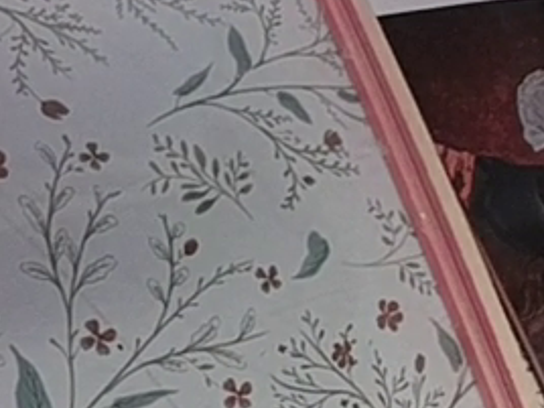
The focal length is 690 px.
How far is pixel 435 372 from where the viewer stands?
0.336m

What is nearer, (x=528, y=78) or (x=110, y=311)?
(x=110, y=311)

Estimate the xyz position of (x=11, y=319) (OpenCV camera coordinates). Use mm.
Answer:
(-97, 43, 243)

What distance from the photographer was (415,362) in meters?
0.331

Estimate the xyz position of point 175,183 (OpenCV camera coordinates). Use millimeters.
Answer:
(-42, -9, 299)

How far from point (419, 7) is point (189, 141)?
0.667ft

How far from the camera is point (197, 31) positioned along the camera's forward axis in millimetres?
334

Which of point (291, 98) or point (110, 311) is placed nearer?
point (110, 311)

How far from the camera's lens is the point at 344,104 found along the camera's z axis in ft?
1.206

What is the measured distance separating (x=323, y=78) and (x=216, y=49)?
64 mm

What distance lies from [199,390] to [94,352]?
4.6 centimetres

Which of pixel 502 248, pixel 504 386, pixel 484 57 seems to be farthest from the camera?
pixel 484 57

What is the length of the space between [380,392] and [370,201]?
9.8cm

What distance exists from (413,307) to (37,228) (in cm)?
18.7

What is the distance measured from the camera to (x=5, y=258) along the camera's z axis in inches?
9.81

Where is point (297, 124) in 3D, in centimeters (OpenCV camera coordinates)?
(1.3, -4.0, 34.6)

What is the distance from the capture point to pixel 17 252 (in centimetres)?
25.3

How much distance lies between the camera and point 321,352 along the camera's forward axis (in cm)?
30.7

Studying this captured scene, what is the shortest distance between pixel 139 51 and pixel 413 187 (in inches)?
6.25

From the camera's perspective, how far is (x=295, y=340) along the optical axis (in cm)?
30.2

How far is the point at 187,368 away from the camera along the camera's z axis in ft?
0.893

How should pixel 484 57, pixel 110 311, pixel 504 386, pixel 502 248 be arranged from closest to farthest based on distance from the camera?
1. pixel 110 311
2. pixel 504 386
3. pixel 502 248
4. pixel 484 57
